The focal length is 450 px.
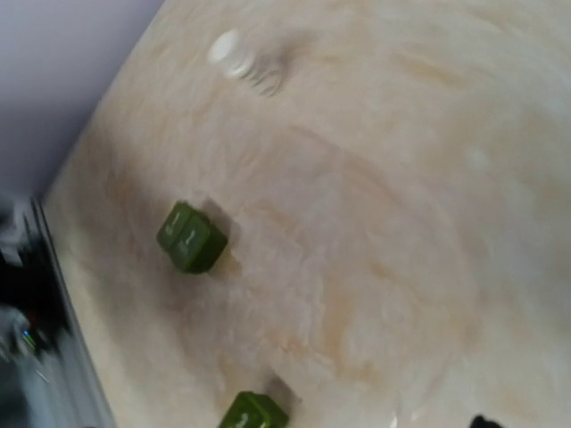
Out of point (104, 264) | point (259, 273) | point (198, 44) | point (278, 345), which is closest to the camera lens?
point (278, 345)

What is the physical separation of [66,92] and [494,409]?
70.3 centimetres

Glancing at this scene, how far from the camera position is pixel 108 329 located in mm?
423

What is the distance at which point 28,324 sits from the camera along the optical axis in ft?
1.69

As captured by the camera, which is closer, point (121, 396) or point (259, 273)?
point (259, 273)

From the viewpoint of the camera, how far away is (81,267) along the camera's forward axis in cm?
50.6

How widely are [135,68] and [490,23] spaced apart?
0.49 m

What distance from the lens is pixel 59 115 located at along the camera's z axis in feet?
2.21

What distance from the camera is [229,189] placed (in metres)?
0.38

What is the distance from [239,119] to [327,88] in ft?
0.31

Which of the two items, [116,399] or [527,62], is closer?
[527,62]

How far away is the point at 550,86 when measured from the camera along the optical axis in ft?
0.74

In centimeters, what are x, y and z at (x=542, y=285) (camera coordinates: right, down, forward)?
(12.6, 3.4, 20.0)

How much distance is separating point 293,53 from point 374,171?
155 millimetres

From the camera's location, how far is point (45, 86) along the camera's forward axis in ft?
2.10

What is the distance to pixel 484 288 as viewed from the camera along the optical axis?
0.717ft

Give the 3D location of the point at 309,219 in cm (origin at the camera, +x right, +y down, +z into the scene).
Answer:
(1.9, 0.4, 30.9)

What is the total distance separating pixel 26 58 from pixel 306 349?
60.5cm

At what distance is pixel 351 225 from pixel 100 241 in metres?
0.33

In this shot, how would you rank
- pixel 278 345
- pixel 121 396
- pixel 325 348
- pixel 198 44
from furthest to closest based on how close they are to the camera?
pixel 198 44, pixel 121 396, pixel 278 345, pixel 325 348

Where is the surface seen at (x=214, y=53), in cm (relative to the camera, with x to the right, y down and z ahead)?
(-5.3, -12.9, 35.2)

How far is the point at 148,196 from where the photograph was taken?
0.46 metres

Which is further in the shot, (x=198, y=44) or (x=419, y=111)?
(x=198, y=44)
